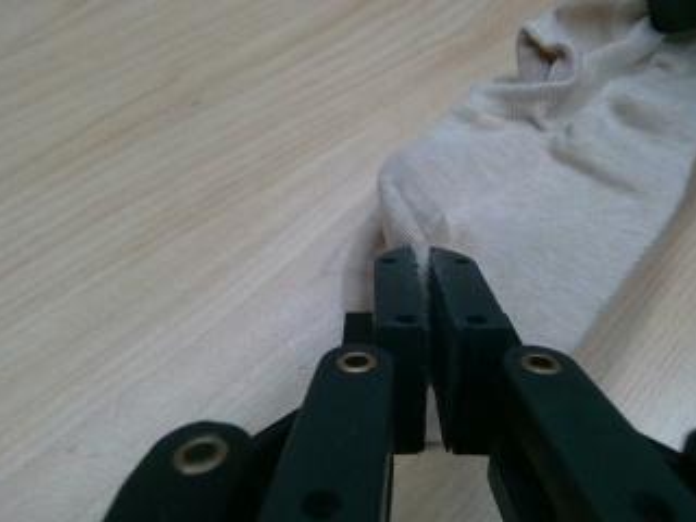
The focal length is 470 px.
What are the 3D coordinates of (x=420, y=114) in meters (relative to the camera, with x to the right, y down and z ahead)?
(0.032, -0.064, 0.203)

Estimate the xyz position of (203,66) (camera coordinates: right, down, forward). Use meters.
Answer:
(-0.068, -0.092, 0.225)

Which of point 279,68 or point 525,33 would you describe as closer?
point 525,33

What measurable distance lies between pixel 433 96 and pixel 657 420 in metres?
0.152

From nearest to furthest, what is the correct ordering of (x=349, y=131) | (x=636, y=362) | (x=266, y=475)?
(x=266, y=475) → (x=636, y=362) → (x=349, y=131)

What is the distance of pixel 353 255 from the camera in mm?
165

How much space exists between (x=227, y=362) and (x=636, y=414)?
4.83 inches

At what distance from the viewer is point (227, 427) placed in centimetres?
6.3

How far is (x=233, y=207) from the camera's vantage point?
0.178 m

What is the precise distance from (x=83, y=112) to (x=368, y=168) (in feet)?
0.420

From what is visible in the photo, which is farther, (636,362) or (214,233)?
(214,233)

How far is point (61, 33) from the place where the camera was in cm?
24.1

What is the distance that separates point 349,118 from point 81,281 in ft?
0.395

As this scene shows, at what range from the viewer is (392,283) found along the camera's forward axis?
0.093m

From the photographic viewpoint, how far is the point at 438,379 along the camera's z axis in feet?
0.294

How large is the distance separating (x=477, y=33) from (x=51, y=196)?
0.676 ft

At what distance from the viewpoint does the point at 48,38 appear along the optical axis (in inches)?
9.45

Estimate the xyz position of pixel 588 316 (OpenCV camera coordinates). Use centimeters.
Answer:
(6.3, 1.5, 12.0)

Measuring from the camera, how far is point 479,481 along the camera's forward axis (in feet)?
0.409

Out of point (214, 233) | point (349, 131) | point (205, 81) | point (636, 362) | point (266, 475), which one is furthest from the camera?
point (205, 81)

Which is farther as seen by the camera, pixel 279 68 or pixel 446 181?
pixel 279 68

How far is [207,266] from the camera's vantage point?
0.165 meters

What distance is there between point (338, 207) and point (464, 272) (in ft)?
0.291
